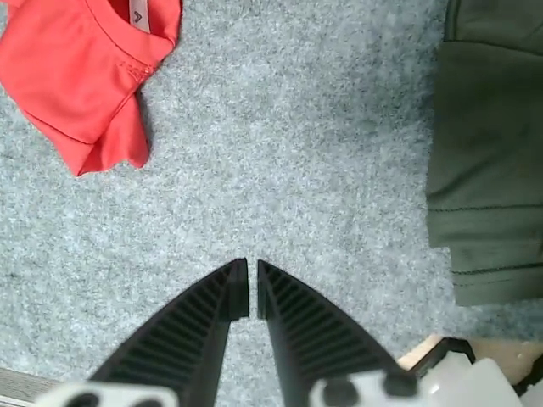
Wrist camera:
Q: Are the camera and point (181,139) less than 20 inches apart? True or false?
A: true
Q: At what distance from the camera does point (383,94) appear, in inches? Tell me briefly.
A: Point (383,94) appears at a camera distance of 7.7 inches.
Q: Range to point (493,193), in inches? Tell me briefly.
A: The camera sees point (493,193) at a depth of 7.9 inches.
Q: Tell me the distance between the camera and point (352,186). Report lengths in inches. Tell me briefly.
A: The camera depth at point (352,186) is 8.3 inches.
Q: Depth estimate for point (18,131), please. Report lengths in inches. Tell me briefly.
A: The camera is separated from point (18,131) by 9.2 inches.
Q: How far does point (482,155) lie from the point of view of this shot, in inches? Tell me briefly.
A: The camera depth at point (482,155) is 7.7 inches.
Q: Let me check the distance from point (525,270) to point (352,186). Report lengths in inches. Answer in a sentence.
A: Point (352,186) lies at a distance from point (525,270) of about 4.0 inches.
